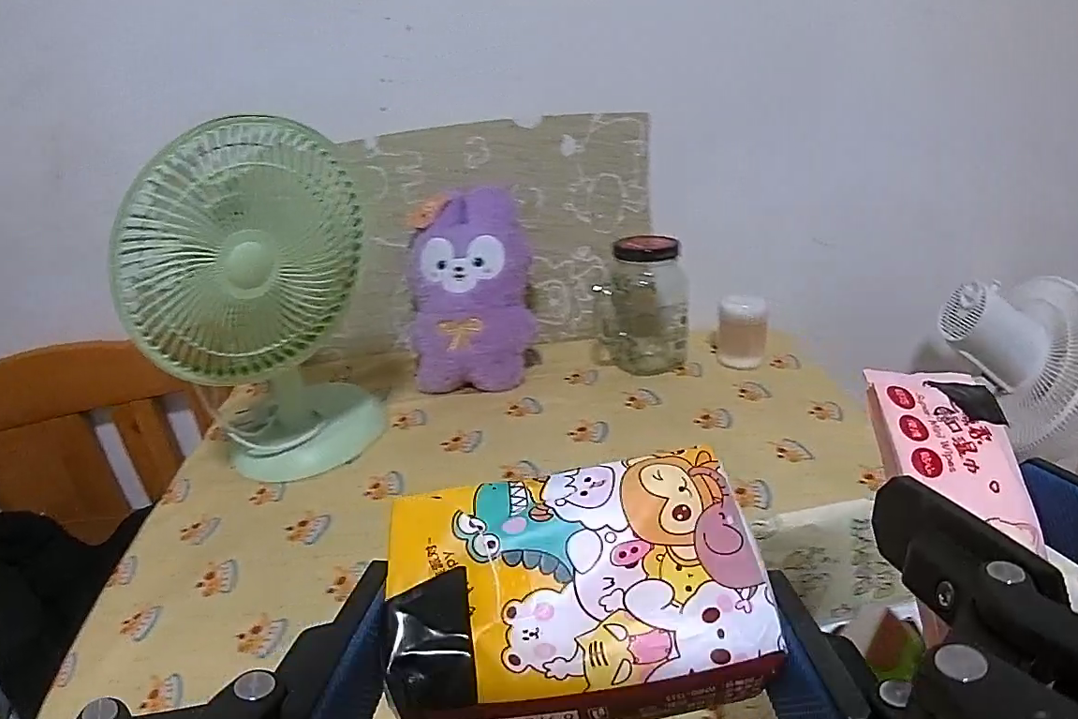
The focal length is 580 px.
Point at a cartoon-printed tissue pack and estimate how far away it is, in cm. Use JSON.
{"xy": [595, 596], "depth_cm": 10.2}
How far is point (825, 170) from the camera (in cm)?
66.1
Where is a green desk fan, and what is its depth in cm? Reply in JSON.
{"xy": [236, 246], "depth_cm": 35.6}
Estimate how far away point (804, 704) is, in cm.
8.1
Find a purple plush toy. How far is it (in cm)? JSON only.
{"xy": [470, 258], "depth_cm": 59.1}
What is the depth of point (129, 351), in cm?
61.9
